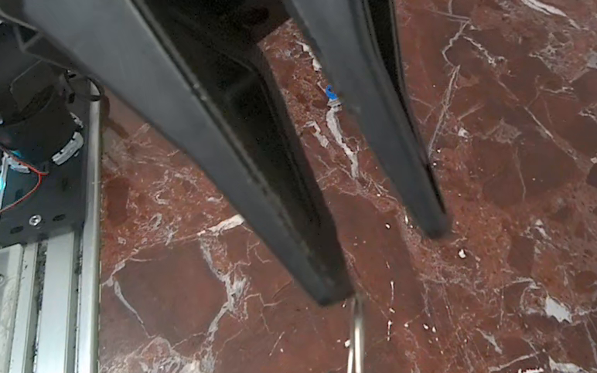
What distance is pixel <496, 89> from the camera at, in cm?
52.3cm

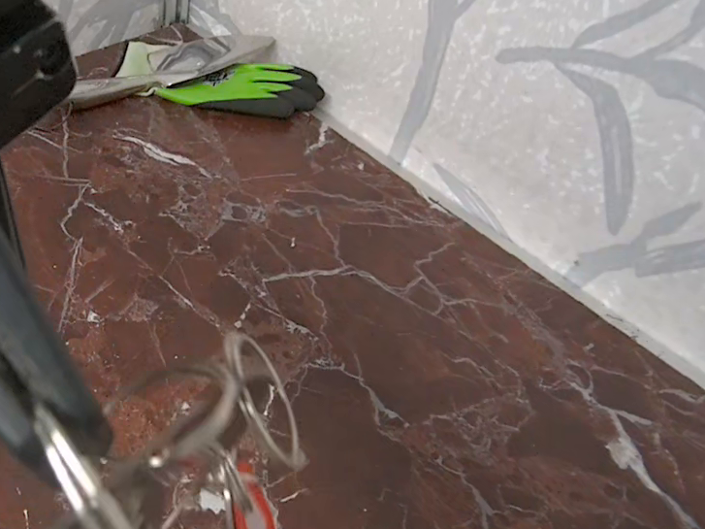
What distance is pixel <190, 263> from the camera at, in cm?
57.6cm

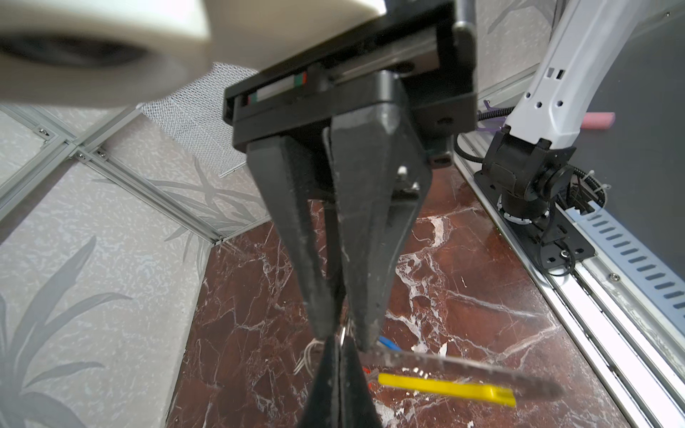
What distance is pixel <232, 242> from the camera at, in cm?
70.5cm

